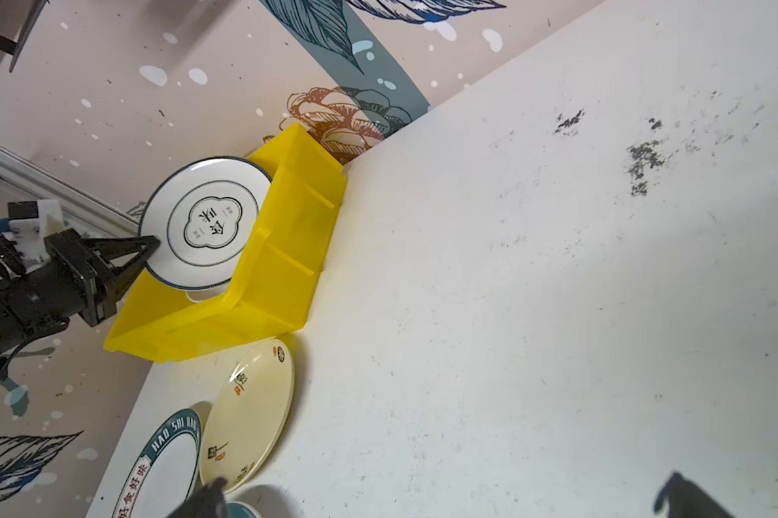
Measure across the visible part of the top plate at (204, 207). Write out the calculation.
Physical span ≈ 16.7 cm
Opposite edges: (171, 285), (224, 157)
Apparent span = √((224 - 171)² + (285 - 157)²) = 139 px
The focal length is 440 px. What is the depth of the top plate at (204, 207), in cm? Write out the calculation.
Distance = focal length × physical span / apparent span = 440 × 16.7 / 139 = 52.9 cm
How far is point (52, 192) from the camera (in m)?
0.75
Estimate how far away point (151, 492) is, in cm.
53.7
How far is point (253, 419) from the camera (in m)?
0.48
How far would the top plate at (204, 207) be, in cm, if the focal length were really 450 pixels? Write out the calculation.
Distance = focal length × physical span / apparent span = 450 × 16.7 / 139 = 54.1 cm
